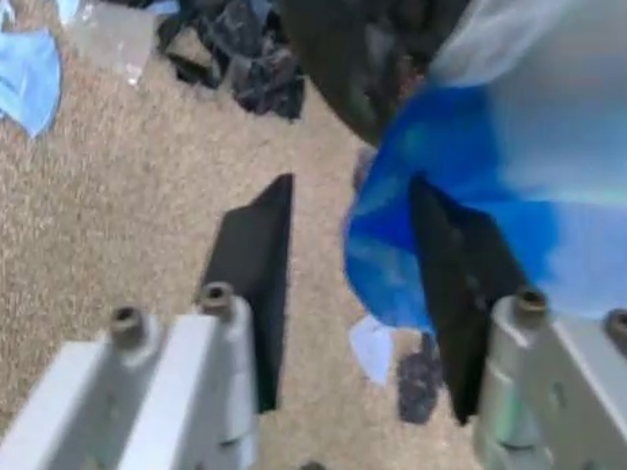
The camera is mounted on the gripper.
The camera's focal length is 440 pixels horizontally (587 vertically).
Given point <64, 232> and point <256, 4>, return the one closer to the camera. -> point <64, 232>
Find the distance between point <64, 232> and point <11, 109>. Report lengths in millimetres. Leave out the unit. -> 73
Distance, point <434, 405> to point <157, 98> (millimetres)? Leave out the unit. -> 372
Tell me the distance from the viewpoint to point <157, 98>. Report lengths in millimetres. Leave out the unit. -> 366
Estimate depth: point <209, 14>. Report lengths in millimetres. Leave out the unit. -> 389
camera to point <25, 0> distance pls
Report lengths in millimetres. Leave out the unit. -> 317
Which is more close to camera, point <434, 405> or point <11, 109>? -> point <11, 109>
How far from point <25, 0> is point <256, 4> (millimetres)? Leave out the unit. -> 191
